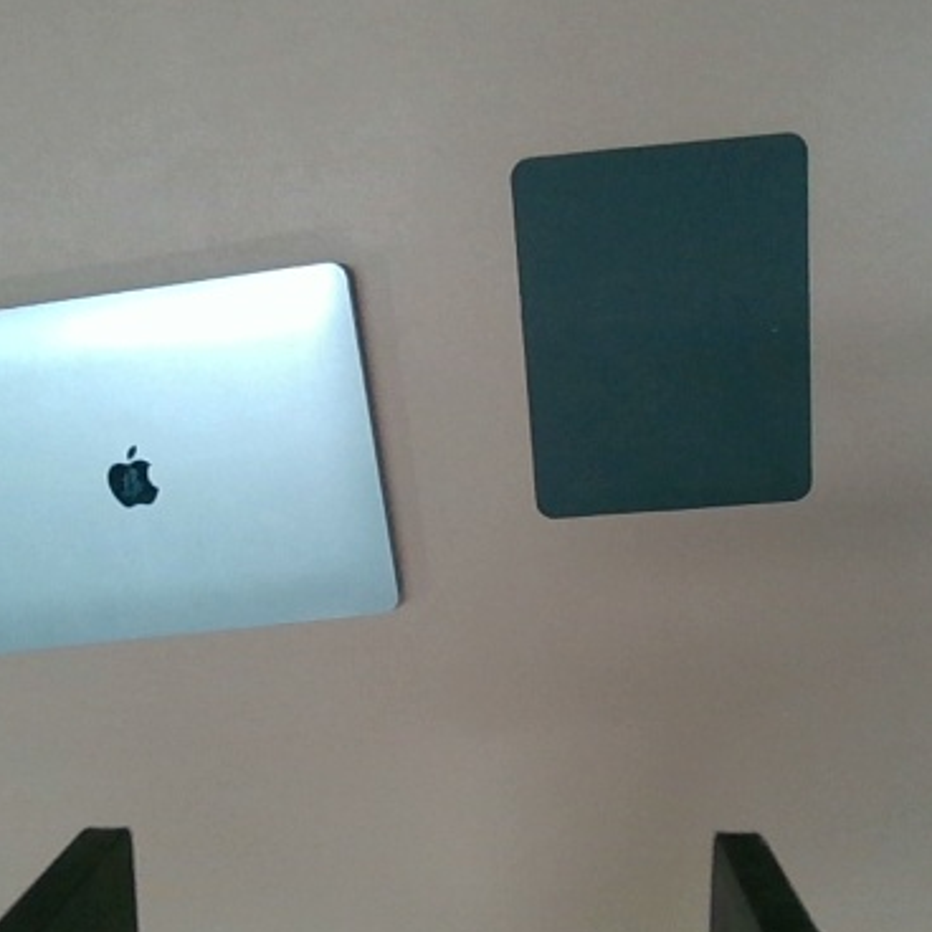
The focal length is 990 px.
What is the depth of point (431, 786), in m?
0.649
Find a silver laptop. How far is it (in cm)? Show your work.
Pixel: (140, 462)
Opposite edges: (102, 297), (151, 636)
Size in the image = sqrt((151 - 102)^2 + (636 - 297)^2) = 343 px
True size: about 21.1 cm
Distance from the camera = focal length * true size / size in the image = 990 * 21.1 / 343 = 60.9 cm
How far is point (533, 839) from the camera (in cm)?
65.5
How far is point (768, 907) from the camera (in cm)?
12.5
